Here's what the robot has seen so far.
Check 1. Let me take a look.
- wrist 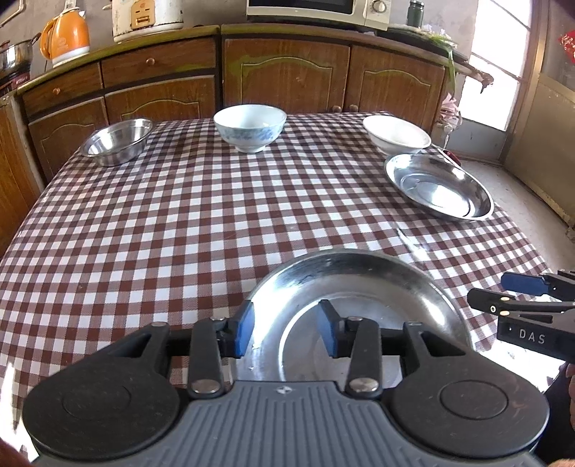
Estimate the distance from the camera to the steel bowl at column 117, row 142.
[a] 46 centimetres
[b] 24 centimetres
a
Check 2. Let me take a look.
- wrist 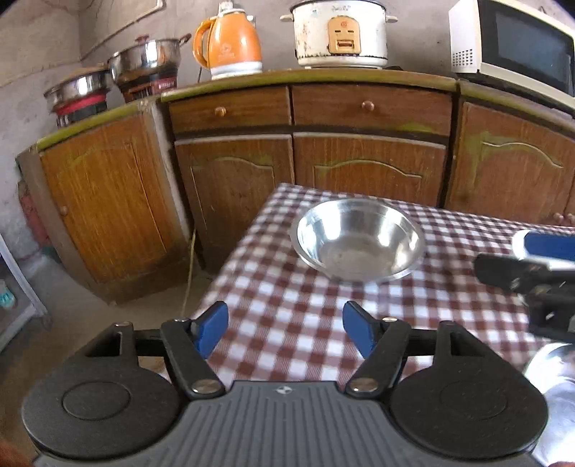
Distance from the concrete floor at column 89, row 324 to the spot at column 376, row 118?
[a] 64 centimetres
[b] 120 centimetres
b
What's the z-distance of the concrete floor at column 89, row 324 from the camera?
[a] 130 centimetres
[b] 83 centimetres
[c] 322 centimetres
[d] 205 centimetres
b
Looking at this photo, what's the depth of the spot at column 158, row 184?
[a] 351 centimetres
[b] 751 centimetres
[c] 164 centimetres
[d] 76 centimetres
d
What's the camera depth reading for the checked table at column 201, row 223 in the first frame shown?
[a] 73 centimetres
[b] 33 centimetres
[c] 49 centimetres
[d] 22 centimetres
b
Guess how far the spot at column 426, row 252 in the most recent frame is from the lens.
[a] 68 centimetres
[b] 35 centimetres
b
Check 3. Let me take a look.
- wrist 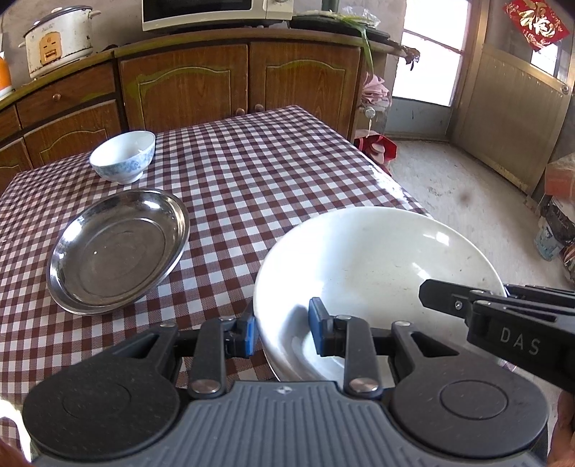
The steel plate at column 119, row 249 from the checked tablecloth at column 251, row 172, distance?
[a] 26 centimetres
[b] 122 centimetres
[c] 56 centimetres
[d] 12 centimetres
a
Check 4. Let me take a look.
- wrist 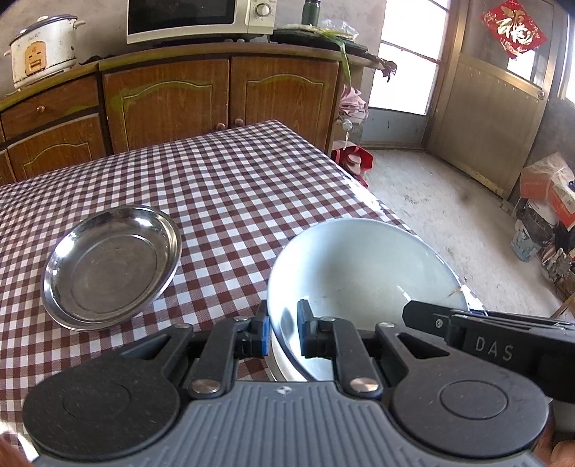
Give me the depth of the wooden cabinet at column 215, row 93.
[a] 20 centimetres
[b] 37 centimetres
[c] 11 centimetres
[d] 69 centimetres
d
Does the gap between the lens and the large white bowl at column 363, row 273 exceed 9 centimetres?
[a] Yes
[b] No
a
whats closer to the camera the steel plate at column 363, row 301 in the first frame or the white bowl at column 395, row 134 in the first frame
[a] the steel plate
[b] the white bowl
a
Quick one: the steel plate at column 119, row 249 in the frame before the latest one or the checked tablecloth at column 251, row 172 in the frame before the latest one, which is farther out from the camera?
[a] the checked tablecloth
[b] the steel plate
a
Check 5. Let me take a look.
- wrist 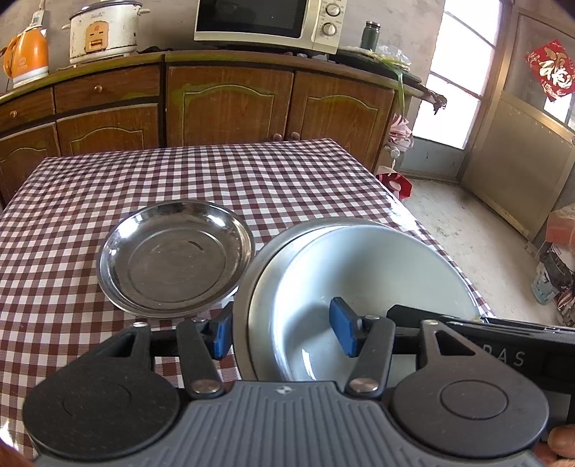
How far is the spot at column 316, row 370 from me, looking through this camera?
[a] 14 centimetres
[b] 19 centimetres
a
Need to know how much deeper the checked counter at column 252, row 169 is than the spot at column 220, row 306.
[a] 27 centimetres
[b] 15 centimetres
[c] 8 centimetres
a
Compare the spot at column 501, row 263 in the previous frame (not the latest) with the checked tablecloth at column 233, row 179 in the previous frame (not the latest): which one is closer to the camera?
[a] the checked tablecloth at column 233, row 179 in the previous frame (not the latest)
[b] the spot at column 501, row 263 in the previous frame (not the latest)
a
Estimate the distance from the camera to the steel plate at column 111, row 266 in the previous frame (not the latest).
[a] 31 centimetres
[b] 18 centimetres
a
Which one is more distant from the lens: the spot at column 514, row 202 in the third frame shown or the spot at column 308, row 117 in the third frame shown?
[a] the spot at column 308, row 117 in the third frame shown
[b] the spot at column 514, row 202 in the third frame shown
b
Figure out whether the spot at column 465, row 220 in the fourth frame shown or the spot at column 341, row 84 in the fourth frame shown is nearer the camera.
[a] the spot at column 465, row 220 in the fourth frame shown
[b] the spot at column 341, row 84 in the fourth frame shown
b
